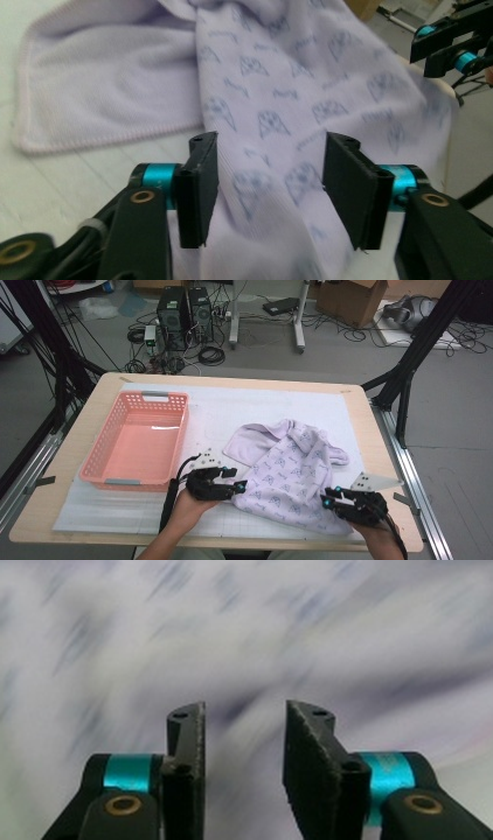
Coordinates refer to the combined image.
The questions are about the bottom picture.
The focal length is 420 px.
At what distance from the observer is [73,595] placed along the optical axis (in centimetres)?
23.6

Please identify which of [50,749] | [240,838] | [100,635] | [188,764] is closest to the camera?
[188,764]

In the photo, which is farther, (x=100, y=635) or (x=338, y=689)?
(x=100, y=635)

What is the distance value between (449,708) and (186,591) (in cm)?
14.4

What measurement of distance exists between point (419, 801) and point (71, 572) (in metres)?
0.240

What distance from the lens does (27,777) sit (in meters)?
0.171

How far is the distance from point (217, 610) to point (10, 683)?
11.4 centimetres

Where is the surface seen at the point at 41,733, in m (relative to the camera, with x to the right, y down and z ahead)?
(-0.095, 0.015, 0.184)

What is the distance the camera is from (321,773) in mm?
83

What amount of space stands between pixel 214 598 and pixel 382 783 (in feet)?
0.569

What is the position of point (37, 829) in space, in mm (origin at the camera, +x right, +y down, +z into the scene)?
(-84, 52, 158)

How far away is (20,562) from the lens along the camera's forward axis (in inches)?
9.95

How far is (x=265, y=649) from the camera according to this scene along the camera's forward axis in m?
0.208

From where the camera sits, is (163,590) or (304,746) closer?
(304,746)

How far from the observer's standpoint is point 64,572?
0.247 metres

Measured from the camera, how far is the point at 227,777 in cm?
17.1

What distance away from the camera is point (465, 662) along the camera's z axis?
0.201 metres
